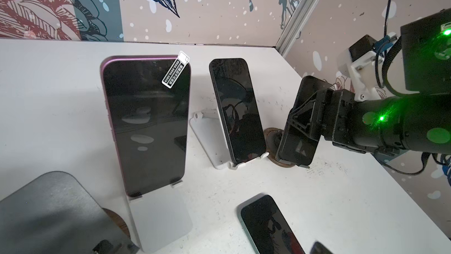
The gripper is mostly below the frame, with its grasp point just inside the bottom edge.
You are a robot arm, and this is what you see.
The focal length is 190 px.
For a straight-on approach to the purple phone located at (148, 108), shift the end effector 2.3 inches left and 1.6 inches up.
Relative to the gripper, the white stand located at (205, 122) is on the left.
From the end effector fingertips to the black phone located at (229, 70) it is 9.4 inches.
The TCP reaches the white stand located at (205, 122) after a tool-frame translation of 0.8 inches left, 1.6 inches down and 11.2 inches forward.
